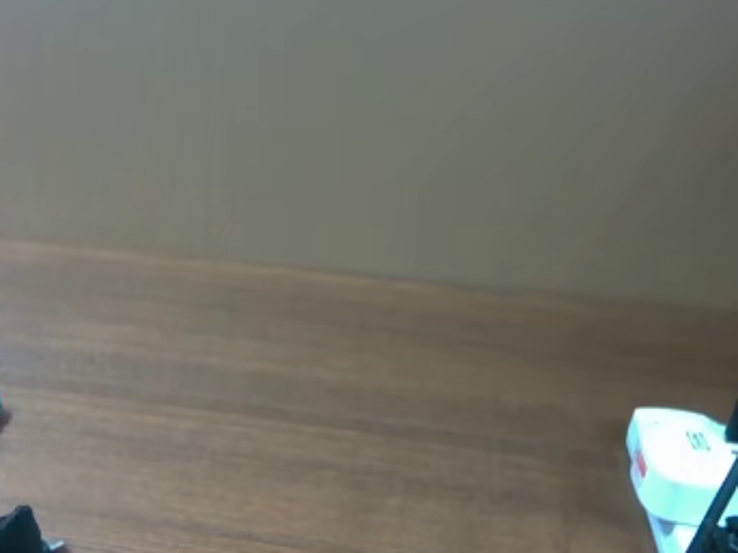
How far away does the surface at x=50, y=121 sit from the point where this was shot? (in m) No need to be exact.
0.62 meters.
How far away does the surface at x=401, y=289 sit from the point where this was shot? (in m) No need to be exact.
0.62 meters.
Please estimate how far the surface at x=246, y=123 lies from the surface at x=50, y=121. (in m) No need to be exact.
0.18 meters.
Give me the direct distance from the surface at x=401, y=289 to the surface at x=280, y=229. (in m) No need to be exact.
0.12 meters.
